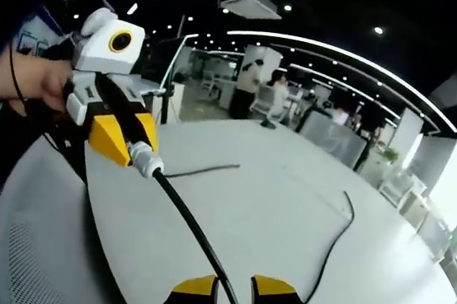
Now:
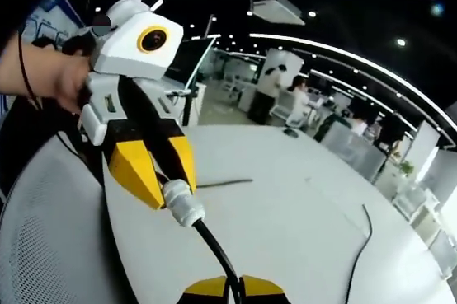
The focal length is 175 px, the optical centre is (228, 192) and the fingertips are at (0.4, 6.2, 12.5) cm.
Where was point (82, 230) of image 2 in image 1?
[67, 224]
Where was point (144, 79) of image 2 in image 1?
[115, 74]
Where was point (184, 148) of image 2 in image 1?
[147, 121]
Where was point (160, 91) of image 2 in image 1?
[128, 82]
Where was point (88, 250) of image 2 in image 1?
[75, 246]
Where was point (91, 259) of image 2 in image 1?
[77, 256]
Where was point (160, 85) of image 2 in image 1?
[129, 78]
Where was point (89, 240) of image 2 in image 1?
[75, 236]
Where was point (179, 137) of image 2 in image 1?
[144, 114]
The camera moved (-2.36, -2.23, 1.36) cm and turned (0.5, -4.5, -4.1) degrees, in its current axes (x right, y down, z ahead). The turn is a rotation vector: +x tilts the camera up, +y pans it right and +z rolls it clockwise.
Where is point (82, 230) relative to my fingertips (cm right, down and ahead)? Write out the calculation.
Same point in image 1: (67, 224)
Lens distortion: too large to triangulate
Depth by eye ≈ 21.1 cm
Right of the camera ≈ -24.4 cm
Down from the camera ≈ 6.3 cm
Offset = (right, down, depth) - fingertips = (-24.4, 6.3, 21.1) - (0.4, 6.2, 12.5) = (-24.8, 0.1, 8.6) cm
Would the fingertips close on that exact spot? no
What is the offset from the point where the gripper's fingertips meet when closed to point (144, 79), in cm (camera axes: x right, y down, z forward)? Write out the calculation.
Same point in image 1: (115, 74)
Lens distortion: too large to triangulate
Depth by eye ≈ 13.4 cm
Right of the camera ≈ -8.4 cm
Down from the camera ≈ -11.4 cm
Offset = (right, down, depth) - fingertips = (-8.4, -11.4, 13.4) - (0.4, 6.2, 12.5) = (-8.8, -17.6, 0.9) cm
Would the fingertips close on that exact spot? no
